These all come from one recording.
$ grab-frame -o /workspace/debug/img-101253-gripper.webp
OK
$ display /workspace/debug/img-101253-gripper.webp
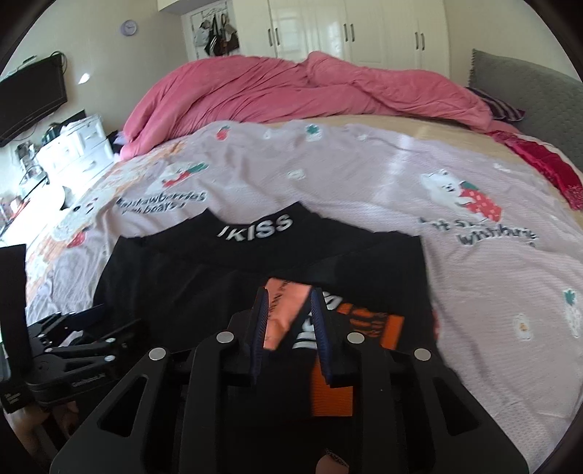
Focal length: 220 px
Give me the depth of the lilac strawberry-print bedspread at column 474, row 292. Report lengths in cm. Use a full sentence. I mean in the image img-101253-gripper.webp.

The lilac strawberry-print bedspread at column 474, row 292 has a depth from the camera of 17.1 cm.

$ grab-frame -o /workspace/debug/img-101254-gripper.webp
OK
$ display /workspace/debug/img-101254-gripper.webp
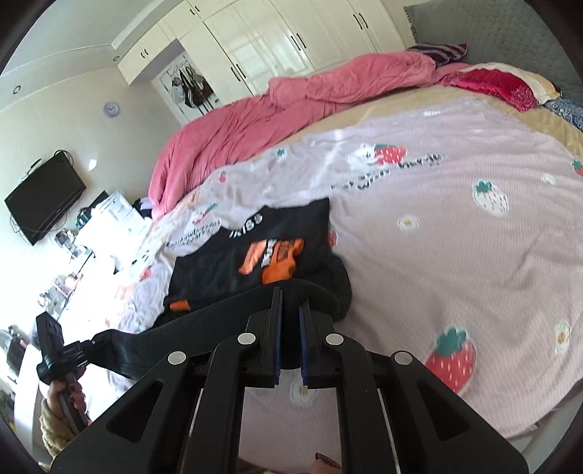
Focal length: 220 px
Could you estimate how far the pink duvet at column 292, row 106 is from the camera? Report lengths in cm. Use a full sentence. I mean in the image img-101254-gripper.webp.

Judging by eye, the pink duvet at column 292, row 106 is 102.5 cm from the camera.

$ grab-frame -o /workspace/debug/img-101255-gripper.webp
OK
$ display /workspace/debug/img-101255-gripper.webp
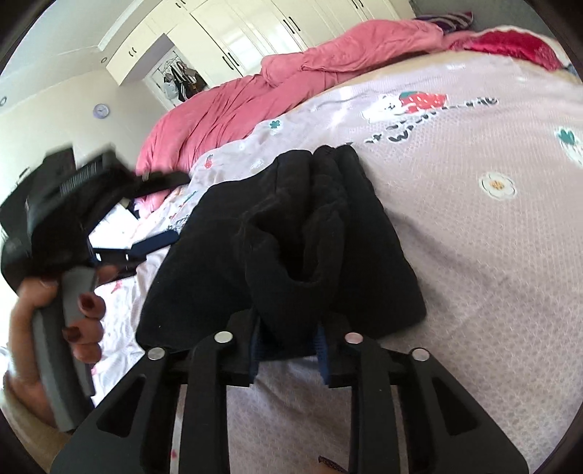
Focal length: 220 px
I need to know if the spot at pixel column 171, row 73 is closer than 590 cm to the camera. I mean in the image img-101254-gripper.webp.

Yes

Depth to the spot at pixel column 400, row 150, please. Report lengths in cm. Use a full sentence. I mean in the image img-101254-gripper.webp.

The spot at pixel column 400, row 150 is at a depth of 42.9 cm.

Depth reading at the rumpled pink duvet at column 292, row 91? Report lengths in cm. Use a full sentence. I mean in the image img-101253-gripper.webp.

The rumpled pink duvet at column 292, row 91 sits 79.1 cm from the camera.

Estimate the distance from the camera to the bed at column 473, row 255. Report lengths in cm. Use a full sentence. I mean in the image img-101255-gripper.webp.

Seen from the camera, the bed at column 473, row 255 lies at a depth of 9.7 cm.

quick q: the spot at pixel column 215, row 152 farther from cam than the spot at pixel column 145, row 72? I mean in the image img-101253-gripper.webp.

No

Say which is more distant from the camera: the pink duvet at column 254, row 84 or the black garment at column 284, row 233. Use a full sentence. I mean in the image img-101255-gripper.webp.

Depth comparison of the pink duvet at column 254, row 84 and the black garment at column 284, row 233: the farther is the pink duvet.

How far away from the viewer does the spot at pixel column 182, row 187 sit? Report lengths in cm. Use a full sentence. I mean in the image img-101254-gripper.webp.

In camera coordinates, the spot at pixel column 182, row 187 has a depth of 109.0 cm.

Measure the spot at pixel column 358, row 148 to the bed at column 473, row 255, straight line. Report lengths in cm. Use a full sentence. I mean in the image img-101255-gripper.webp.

The straight-line distance between the spot at pixel column 358, row 148 and the bed at column 473, row 255 is 19.6 cm.

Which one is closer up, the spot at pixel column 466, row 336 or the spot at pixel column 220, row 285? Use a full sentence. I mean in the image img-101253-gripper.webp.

For the spot at pixel column 466, row 336 versus the spot at pixel column 220, row 285, closer to the camera is the spot at pixel column 466, row 336.

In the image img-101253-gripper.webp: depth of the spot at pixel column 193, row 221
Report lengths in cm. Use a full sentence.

The spot at pixel column 193, row 221 appears at a camera distance of 28.9 cm.

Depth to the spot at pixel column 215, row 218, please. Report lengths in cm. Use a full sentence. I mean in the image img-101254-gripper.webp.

The camera is separated from the spot at pixel column 215, row 218 by 63.9 cm.

